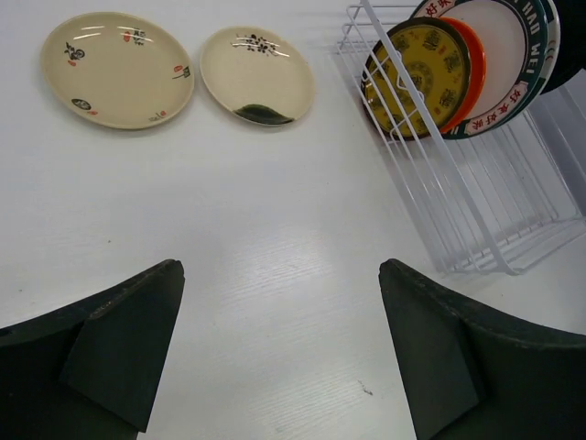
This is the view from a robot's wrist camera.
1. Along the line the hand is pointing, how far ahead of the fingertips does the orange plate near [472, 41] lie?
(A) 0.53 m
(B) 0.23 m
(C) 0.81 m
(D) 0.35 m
D
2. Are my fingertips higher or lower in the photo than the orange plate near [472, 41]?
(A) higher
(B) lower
B
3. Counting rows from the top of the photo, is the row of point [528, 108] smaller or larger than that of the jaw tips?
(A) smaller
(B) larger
A
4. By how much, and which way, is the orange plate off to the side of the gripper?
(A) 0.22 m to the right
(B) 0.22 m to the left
A
